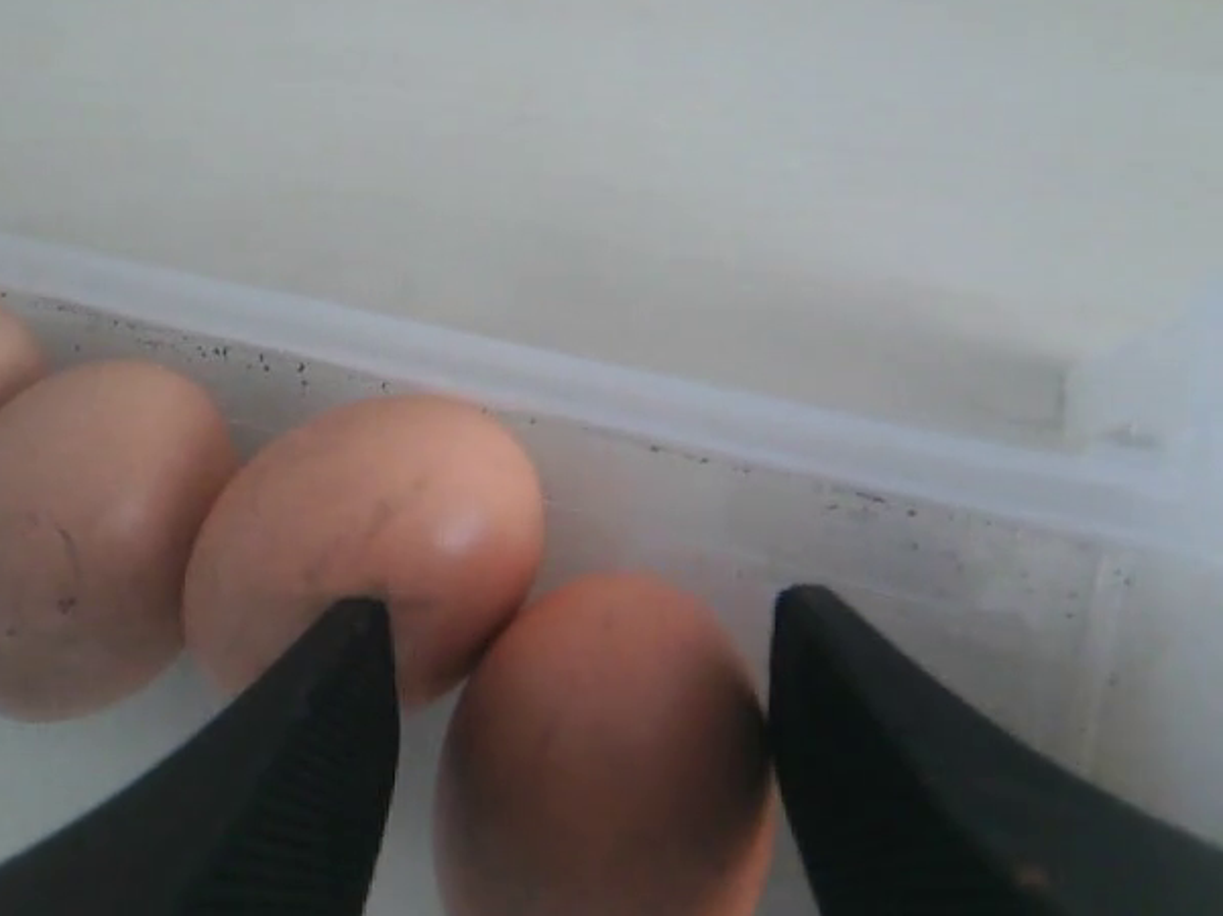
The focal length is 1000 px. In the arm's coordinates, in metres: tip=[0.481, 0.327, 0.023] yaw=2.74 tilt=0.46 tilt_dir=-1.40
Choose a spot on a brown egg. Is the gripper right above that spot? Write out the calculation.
Brown egg: pixel (605, 778)
Spot straight below the gripper: (582, 668)
Offset right in the picture ≈ 0.006 m
Offset up in the picture ≈ -0.008 m
Picture right, in the arm's axes = (cos(yaw), sin(yaw)) = (cos(2.74), sin(2.74)) = (-0.920, 0.391)
Picture up, in the arm's axes = (-sin(yaw), cos(yaw)) = (-0.391, -0.920)
Move = offset right · picture right + offset up · picture up = 0.006 · (-0.920, 0.391) + (-0.008) · (-0.391, -0.920) = (-0.002, 0.010) m
Goal = tip + move = (0.481, 0.327) + (-0.002, 0.010) = (0.479, 0.337) m
Length of the move = √((-0.002)² + 0.010²) = 0.010 m
Lined up (within 0.02 m)? 0.010 < 0.02, so yes
